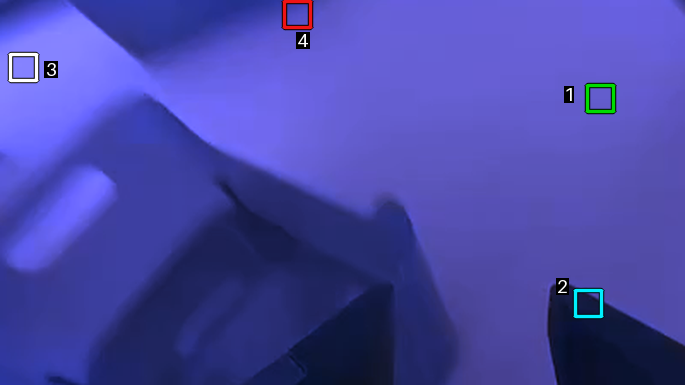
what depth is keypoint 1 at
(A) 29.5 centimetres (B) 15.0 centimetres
A
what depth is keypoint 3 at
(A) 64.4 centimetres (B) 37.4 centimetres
A
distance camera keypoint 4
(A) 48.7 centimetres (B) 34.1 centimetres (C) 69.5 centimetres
A
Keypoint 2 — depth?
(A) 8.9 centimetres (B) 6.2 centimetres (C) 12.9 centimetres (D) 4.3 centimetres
A
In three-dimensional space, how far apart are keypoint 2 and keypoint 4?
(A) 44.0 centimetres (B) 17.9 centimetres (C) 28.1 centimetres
A
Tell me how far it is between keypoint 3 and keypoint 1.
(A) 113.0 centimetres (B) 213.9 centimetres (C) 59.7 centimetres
C
